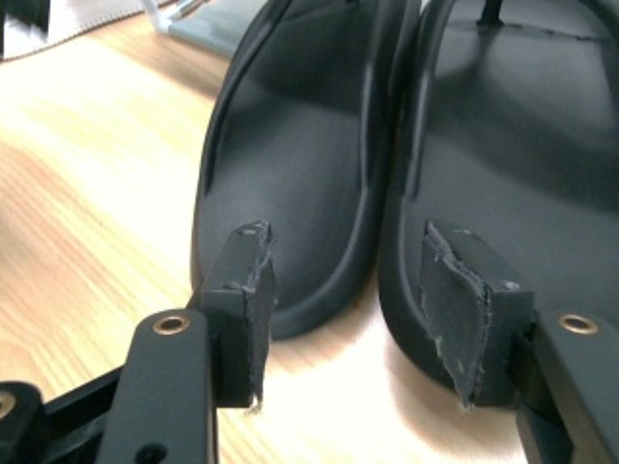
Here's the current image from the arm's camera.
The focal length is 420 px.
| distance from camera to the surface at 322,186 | 8 inches |
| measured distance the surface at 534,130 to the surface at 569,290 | 3 inches |
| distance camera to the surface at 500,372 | 3 inches |
